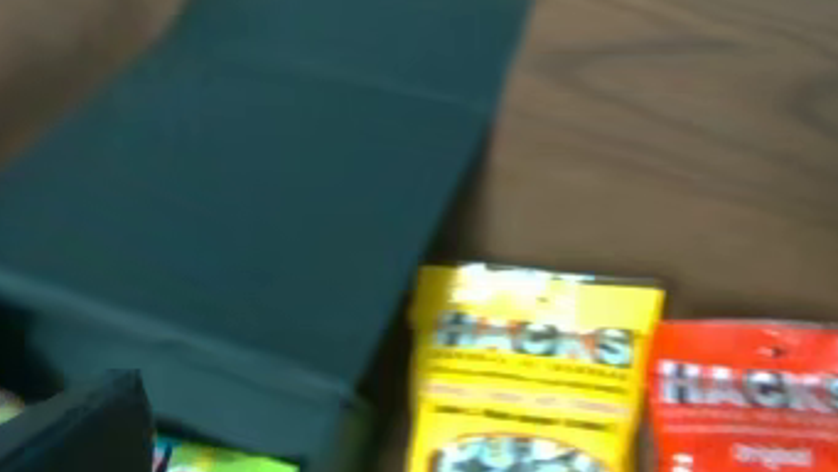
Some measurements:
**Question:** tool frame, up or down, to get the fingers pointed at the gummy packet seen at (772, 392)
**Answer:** Down.

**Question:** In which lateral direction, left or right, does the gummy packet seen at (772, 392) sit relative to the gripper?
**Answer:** Right.

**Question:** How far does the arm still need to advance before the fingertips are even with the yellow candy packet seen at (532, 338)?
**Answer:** 22.0 cm.

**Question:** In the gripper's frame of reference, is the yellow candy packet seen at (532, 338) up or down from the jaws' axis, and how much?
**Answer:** 16.1 cm down.

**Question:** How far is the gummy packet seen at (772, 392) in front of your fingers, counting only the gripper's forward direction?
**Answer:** 19.8 cm.

